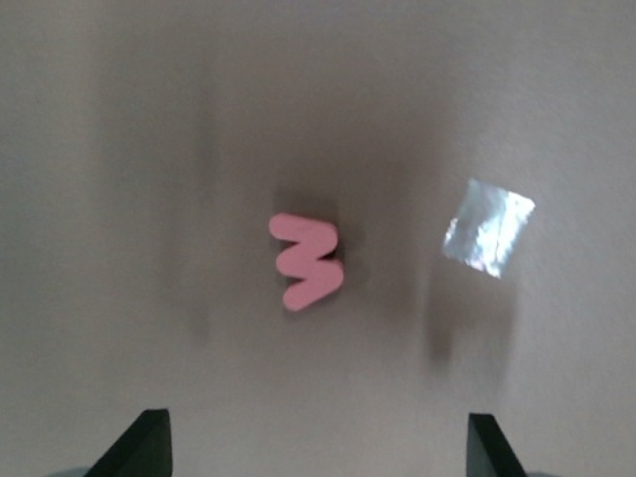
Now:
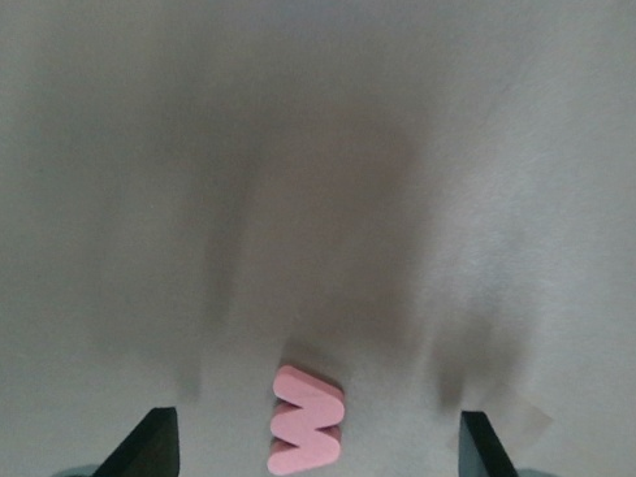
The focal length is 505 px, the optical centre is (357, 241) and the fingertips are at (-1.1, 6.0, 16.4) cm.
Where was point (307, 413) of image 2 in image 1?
[305, 246]
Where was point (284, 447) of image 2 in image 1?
[292, 282]
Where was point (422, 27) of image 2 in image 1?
out of view
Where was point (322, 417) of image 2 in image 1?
[319, 247]
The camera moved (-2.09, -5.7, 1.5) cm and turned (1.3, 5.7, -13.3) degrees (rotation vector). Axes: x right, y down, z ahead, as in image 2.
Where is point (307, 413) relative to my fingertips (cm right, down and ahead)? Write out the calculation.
Match in image 1: (305, 246)
Lens distortion: small
Corrected for the turn = (305, 246) rotated by (-1.3, -5.7, 13.3) degrees = (253, 239)
Shift in y = 239 - 413 = -174 px
Pixels from centre = 239 - 241 = -2 px
Depth = (focal length · move down - pixels from centre · move ahead) / shift = (505 · (-5.7) - (-2) · 1.5) / (-174) = (-2878.5 - (-3)) / (-174) = -2875.5 / (-174) = 16.5 cm
Right of the camera = (x - centre x) · depth / focal length = (307 - 357) · 16.5 / 505 = -1.6 cm
Down from the camera = (y - centre y) · depth / focal length = (413 - 241) · 16.5 / 505 = 5.6 cm
From the fingertips = (right, down, depth) - fingertips = (-1.6, 5.6, 16.5) - (-1.1, 6.0, 16.4) = (-0.5, -0.4, 0.1) cm
Between the fingers? yes
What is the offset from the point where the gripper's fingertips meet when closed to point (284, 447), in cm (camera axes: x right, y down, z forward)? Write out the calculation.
Match in image 1: (292, 282)
Lens distortion: small
Corrected for the turn = (292, 282) rotated by (-1.3, -5.7, 13.3) degrees = (231, 272)
Shift in y = 272 - 447 = -175 px
Pixels from centre = 272 - 241 = 31 px
Depth = (focal length · move down - pixels from centre · move ahead) / shift = (505 · (-5.7) - 31 · 1.5) / (-175) = (-2878.5 - 46.5) / (-175) = -2925 / (-175) = 16.7 cm
Right of the camera = (x - centre x) · depth / focal length = (284 - 357) · 16.7 / 505 = -2.4 cm
Down from the camera = (y - centre y) · depth / focal length = (447 - 241) · 16.7 / 505 = 6.8 cm
From the fingertips = (right, down, depth) - fingertips = (-2.4, 6.8, 16.7) - (-1.1, 6.0, 16.4) = (-1.3, 0.8, 0.3) cm
Between the fingers? yes
